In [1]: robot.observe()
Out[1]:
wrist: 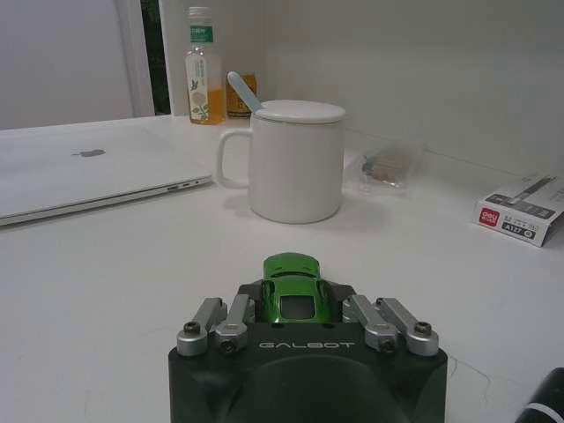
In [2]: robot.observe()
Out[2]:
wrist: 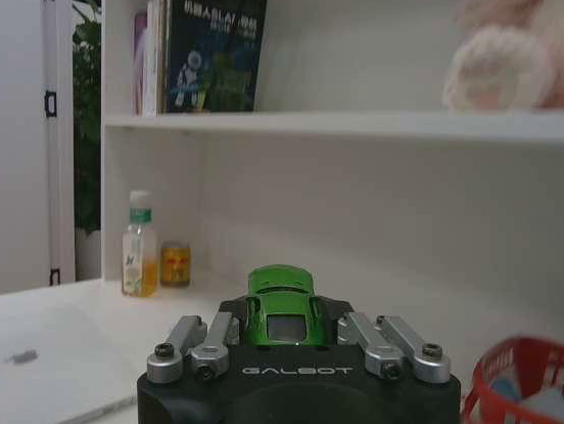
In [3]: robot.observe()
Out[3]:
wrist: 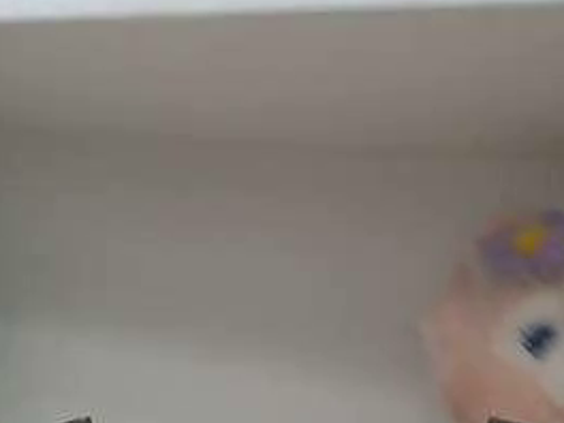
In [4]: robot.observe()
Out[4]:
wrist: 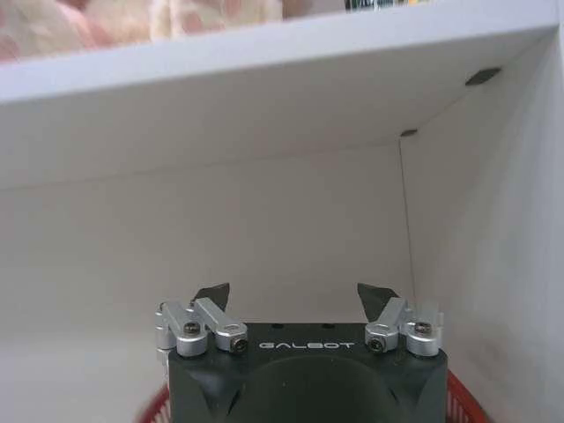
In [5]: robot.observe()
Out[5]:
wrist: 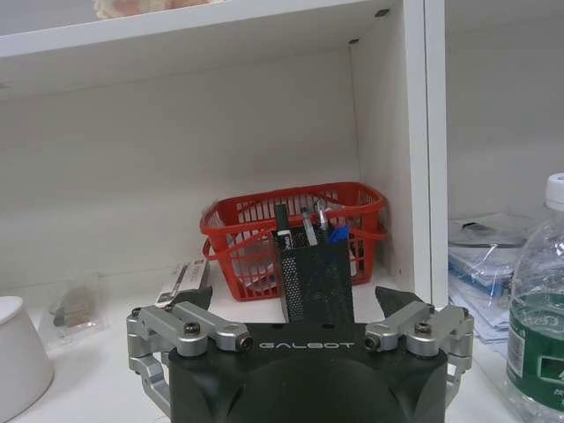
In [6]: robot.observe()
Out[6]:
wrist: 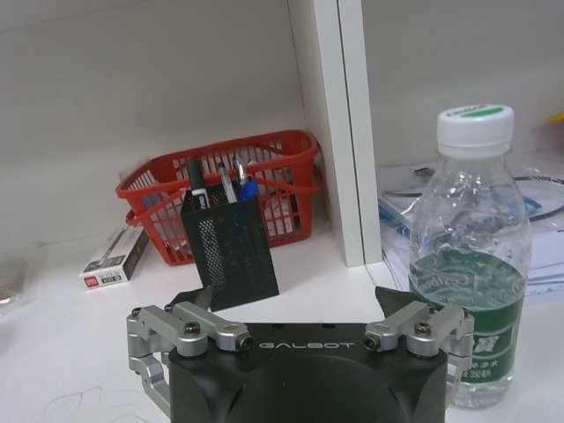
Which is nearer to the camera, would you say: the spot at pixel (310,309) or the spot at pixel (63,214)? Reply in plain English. The spot at pixel (310,309) is nearer the lens.
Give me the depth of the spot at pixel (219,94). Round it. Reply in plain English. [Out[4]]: The spot at pixel (219,94) sits about 17 centimetres away.
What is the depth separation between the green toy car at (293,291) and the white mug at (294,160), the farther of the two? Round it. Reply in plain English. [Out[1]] By about 10 centimetres.
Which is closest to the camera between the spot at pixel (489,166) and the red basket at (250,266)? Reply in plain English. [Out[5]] The red basket at (250,266) is closer to the camera.
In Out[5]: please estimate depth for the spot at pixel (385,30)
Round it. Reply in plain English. About 37 centimetres from the camera.
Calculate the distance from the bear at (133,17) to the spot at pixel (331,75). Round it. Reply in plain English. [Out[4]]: That's roughly 16 centimetres.
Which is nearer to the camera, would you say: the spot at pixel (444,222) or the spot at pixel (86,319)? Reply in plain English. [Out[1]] The spot at pixel (86,319) is the nearer one.
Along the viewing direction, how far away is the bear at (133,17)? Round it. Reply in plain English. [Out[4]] 24 centimetres or so.
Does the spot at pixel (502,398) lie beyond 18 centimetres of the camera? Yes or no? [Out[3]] Yes.
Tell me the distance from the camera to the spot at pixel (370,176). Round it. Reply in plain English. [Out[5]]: 52 centimetres, roughly.
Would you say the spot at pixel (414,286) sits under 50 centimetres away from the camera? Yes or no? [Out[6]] Yes.
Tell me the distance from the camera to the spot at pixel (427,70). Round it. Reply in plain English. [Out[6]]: About 52 centimetres from the camera.
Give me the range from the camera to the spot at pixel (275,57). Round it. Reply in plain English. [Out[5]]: Maybe 53 centimetres.
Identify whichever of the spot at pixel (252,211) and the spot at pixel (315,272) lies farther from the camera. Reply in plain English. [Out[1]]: The spot at pixel (252,211) is deeper.
